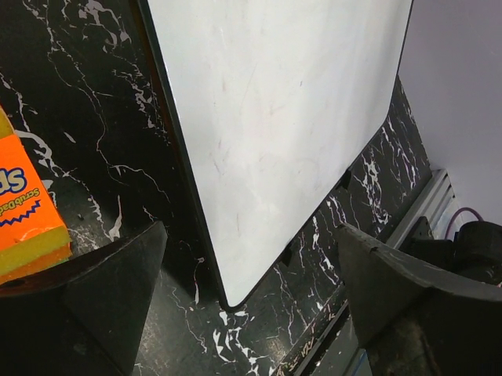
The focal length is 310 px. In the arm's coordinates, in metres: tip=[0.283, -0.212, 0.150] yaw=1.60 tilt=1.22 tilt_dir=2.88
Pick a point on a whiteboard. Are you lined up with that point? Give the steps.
Whiteboard: at (281, 82)
Where the gripper would land if lowered straight down: (144, 244)
Gap right in the image ≈ 0.036 m
Gap up in the image ≈ 0.105 m
Image right, in the arm's axes = (cos(yaw), sin(yaw)) = (cos(1.60), sin(1.60)) = (-0.029, 1.000)
Image up, in the arm's axes = (-sin(yaw), cos(yaw)) = (-1.000, -0.029)
Move = gap right × image right + gap up × image up = 0.036 × (-0.029, 1.000) + 0.105 × (-1.000, -0.029) = (-0.106, 0.033) m
Target = tip + move = (0.283, -0.212) + (-0.106, 0.033) = (0.177, -0.179) m
Length of the move = √((-0.106)² + 0.033²) = 0.111 m
Lined up (within 0.02 m)? 0.111 ≥ 0.02, so no
